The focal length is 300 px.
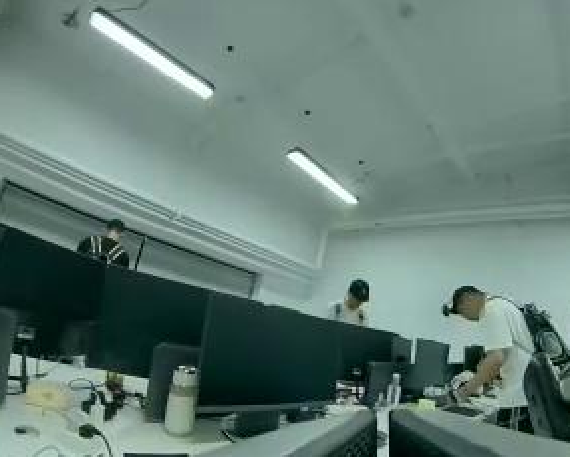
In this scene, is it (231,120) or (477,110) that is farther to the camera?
(231,120)

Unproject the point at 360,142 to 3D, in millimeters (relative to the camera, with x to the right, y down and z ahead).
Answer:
(931, -1136, 3757)

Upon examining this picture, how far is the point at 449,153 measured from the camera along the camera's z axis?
3296mm

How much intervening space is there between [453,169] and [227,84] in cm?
302.9

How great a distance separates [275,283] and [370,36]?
148.55 inches

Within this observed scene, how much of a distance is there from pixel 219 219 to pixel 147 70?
1.98 meters

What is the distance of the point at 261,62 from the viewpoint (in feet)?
9.82

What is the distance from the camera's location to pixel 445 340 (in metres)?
3.27

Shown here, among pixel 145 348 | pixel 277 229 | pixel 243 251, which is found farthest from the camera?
pixel 277 229

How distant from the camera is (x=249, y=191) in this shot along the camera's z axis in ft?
14.83

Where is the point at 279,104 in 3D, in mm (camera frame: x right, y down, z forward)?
(-109, -1442, 3489)

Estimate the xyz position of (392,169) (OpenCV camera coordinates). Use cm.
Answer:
(149.2, -87.2, 408.3)

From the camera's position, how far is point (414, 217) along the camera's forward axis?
163.29 inches

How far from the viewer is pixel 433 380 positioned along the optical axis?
177.8 centimetres

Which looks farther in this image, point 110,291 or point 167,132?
point 167,132

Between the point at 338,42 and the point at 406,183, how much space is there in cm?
243.1

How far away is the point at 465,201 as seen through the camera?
3.69 m

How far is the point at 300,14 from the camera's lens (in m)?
2.39

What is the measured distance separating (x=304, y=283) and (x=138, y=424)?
4.56 metres

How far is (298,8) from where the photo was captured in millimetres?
2345

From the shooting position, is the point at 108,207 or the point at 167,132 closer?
the point at 108,207

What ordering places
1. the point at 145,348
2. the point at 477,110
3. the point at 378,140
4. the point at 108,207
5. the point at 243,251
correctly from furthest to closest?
the point at 243,251 → the point at 378,140 → the point at 108,207 → the point at 477,110 → the point at 145,348

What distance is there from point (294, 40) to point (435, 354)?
297.6 cm
